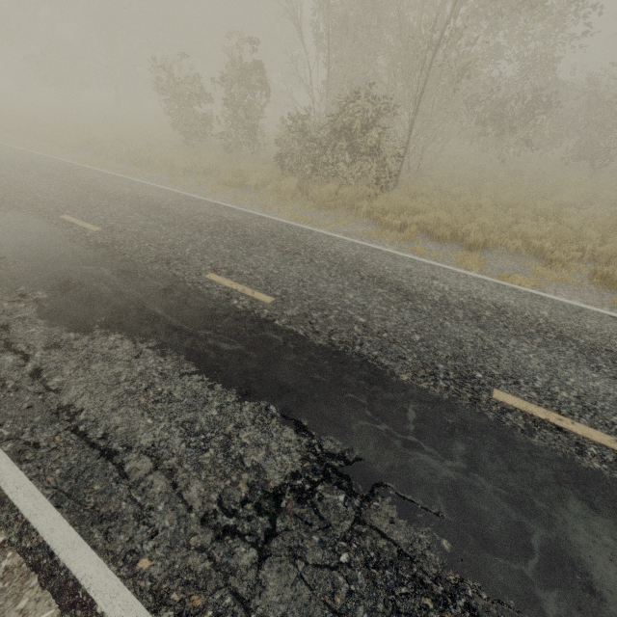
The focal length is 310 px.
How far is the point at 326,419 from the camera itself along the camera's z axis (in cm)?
348

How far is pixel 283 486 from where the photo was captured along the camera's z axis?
9.55 ft

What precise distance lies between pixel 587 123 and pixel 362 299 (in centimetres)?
2311

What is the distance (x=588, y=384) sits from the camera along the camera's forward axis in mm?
4168

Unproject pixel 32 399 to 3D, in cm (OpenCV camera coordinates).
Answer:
(-318, 105, 355)

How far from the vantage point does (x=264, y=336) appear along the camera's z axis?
4535 mm

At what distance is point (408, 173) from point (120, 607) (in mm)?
15450

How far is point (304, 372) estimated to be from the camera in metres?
4.02

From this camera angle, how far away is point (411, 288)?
599cm

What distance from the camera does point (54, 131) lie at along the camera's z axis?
56.0ft

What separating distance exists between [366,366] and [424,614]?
2400mm

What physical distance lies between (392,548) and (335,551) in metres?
0.49

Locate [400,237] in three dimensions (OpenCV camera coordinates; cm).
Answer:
(260, -200, 870)

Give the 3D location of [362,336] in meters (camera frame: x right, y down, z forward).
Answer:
(0.81, 0.43, 4.66)

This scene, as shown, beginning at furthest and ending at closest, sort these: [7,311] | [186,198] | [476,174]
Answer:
[476,174]
[186,198]
[7,311]

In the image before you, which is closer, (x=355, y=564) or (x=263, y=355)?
(x=355, y=564)

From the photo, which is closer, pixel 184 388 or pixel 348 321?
pixel 184 388

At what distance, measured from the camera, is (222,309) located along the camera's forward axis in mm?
5004

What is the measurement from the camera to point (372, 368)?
4145 mm

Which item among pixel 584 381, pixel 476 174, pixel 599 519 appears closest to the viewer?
pixel 599 519

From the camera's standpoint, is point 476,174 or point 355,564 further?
point 476,174

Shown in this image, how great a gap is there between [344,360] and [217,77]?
3400 centimetres
